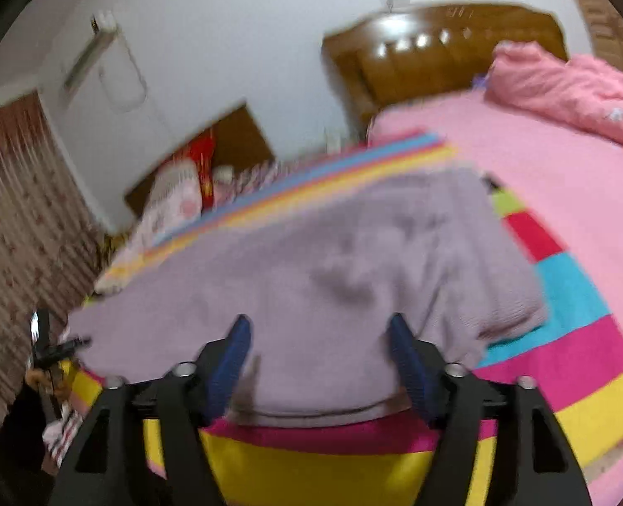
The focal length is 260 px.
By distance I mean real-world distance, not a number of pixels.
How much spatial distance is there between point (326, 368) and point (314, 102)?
1599 mm

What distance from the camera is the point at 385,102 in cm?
118.8

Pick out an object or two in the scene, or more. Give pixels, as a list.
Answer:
- pink sheet [569, 196]
- bunched pink quilt [569, 80]
- pants [318, 263]

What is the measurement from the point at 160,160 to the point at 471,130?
6.646 feet

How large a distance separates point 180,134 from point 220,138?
35.4 cm

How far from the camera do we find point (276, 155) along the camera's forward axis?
1.632m

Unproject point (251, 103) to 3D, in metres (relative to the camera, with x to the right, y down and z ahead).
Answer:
(-0.388, -0.955, 1.420)

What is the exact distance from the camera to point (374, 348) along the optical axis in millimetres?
128

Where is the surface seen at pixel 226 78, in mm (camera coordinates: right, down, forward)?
(-553, -1126, 1311)

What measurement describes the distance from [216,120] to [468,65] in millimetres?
1611

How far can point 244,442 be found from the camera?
0.138 metres

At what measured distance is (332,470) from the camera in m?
0.105

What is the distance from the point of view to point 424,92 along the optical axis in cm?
110.5

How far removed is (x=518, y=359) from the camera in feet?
0.333

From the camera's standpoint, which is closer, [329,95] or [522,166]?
[522,166]

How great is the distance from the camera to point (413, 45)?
971 millimetres

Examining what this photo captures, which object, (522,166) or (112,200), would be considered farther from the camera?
(112,200)

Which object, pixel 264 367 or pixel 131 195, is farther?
pixel 131 195
